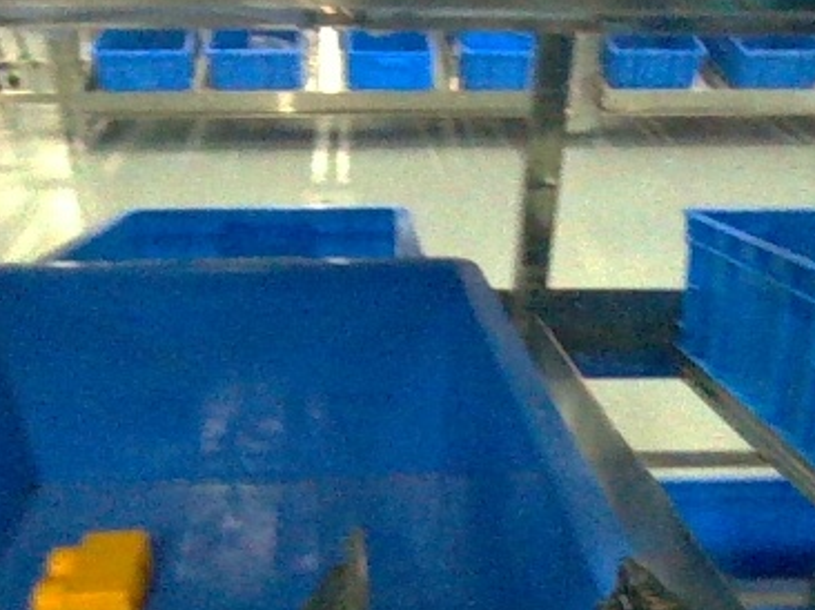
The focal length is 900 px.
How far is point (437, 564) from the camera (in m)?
0.582
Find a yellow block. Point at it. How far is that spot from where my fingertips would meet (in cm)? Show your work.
Where the fingertips would meet: pixel (482, 599), depth ≈ 10.0 cm
Yellow block: pixel (96, 584), depth ≈ 51.2 cm
Ahead = object depth - fingertip depth = 51.2 - 10.0 = 41.2 cm
Right of the fingertips ≈ -18.4 cm
Down from the fingertips ≈ 8.5 cm
Distance = √(ahead² + right² + down²) = √(41.2² + (-18.4)² + 8.5²) = 45.9 cm
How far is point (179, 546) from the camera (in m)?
0.599
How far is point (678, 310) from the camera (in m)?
1.078
